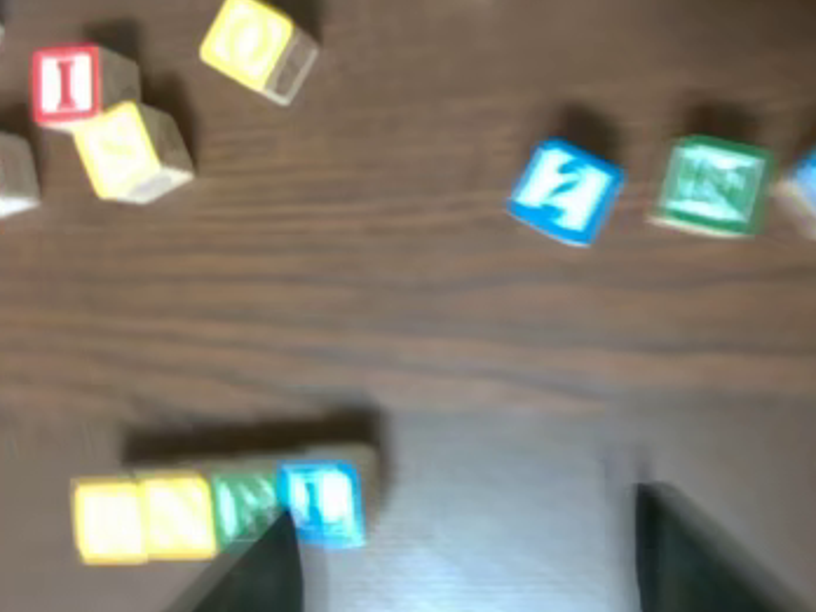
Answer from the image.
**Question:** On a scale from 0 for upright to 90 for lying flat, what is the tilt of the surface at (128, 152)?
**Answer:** 88 degrees

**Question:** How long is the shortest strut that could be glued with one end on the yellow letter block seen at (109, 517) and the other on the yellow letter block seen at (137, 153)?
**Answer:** 11 centimetres

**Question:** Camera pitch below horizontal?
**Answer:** 76 degrees

